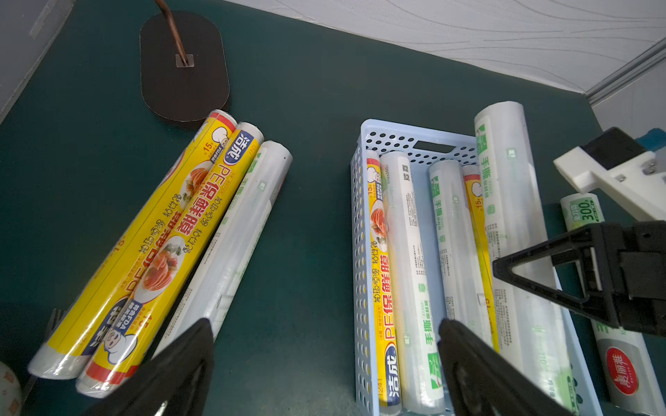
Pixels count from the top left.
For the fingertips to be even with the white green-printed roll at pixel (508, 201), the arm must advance 6.3 inches.
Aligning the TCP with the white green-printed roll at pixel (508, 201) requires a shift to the right.
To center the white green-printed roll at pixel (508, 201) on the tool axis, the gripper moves 7.5 inches right and 1.0 inches down.
